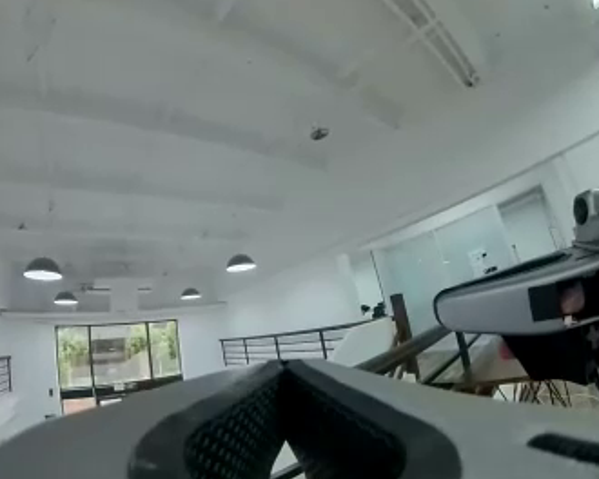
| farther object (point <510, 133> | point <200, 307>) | Point <200, 307>. |
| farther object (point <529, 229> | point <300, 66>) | Point <529, 229>. |
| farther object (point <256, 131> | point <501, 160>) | Point <256, 131>. |
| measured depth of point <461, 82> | 9.6 feet. |
